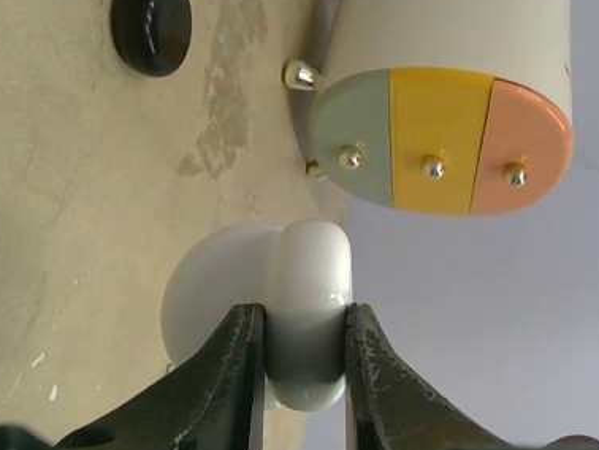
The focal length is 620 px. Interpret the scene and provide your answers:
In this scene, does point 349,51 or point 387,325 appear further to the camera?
point 387,325

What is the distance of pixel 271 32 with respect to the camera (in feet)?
1.60

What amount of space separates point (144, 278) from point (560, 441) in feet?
2.27

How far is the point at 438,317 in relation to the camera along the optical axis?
0.90 metres

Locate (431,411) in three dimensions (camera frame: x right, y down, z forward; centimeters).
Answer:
(1.8, 2.5, 8.2)

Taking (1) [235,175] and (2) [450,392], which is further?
(2) [450,392]

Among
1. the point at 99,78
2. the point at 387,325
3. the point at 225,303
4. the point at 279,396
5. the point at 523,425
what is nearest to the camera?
the point at 279,396

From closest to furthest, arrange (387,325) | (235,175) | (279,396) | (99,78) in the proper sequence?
(279,396), (99,78), (235,175), (387,325)

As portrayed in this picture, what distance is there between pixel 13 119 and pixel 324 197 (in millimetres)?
558

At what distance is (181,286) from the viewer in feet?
0.57

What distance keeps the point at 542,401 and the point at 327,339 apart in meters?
0.83

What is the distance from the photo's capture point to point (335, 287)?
14.2 centimetres

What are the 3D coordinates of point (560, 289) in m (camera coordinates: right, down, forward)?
(0.386, 0.095, 0.888)

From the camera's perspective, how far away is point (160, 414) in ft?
0.28

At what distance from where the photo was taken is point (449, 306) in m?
0.91

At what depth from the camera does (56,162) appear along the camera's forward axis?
0.832 ft

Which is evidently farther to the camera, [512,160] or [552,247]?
[552,247]

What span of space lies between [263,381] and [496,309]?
0.86m

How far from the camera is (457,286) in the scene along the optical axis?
0.92 m

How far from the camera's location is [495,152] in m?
0.53

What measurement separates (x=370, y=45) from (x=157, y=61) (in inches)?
10.34

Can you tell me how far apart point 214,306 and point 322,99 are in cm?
38.5

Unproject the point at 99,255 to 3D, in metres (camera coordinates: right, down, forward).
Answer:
(-0.093, 0.014, 0.294)
